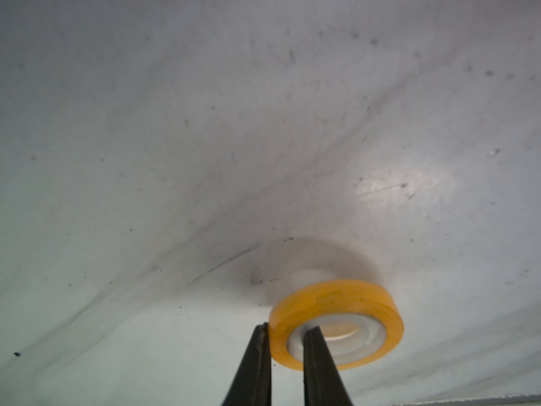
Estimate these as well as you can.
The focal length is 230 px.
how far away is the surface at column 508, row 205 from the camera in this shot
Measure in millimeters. 74 millimeters
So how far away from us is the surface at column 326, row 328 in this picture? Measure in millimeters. 90 millimeters
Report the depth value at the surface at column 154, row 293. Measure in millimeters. 108 millimeters
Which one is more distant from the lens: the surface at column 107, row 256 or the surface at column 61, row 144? the surface at column 107, row 256
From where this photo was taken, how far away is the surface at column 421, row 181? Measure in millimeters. 73 millimeters
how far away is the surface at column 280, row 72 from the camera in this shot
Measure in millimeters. 64 millimeters
